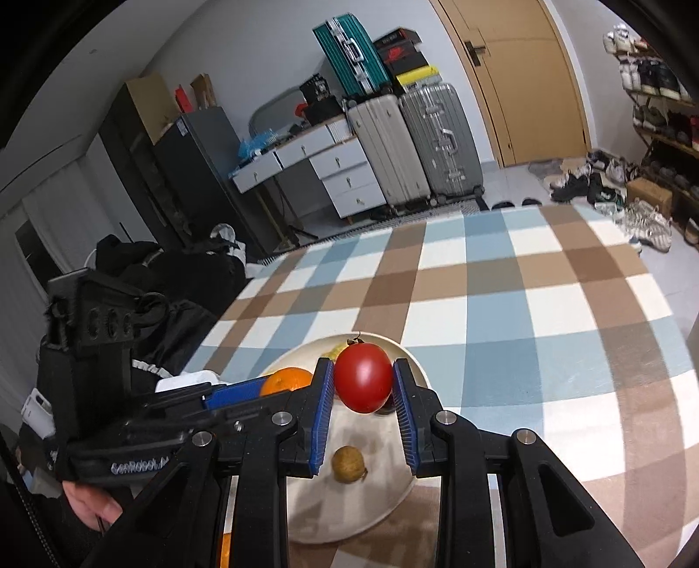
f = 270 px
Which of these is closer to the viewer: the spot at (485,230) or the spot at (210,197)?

The spot at (485,230).

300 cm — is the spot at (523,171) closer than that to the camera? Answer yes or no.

Yes.

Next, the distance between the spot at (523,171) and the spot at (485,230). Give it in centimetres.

Approx. 178.3 cm.

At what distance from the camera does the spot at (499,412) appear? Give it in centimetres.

Approx. 17.0 cm.

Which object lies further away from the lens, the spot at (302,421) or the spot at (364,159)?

The spot at (364,159).

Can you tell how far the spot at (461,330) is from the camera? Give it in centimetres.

Approx. 24.6 cm.

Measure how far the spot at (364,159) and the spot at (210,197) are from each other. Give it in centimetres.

Approx. 124.0 cm.

